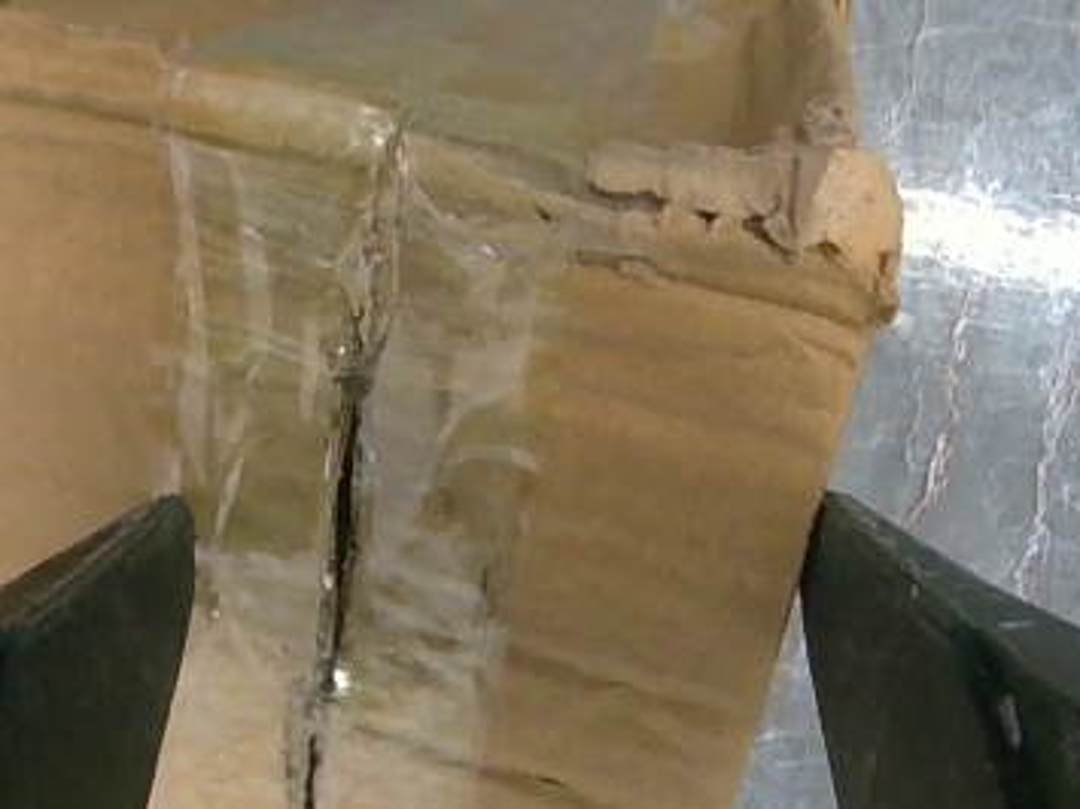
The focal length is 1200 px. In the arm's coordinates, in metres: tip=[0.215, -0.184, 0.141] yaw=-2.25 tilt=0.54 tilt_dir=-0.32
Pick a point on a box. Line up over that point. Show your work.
Box: at (448, 256)
Where the gripper would land: (491, 519)
Error right in the image ≈ -0.002 m
Error up in the image ≈ 0.037 m
Image right, in the arm's axes = (cos(yaw), sin(yaw)) = (cos(-2.25), sin(-2.25)) = (-0.628, -0.778)
Image up, in the arm's axes = (-sin(yaw), cos(yaw)) = (0.778, -0.628)
Move = error right × image right + error up × image up = -0.002 × (-0.628, -0.778) + 0.037 × (0.778, -0.628) = (0.030, -0.022) m
Target = tip + move = (0.215, -0.184) + (0.030, -0.022) = (0.245, -0.206) m
Length of the move = √(0.030² + (-0.022)²) = 0.037 m
Lined up to begin with (within 0.02 m)? 0.037 ≥ 0.02, so no
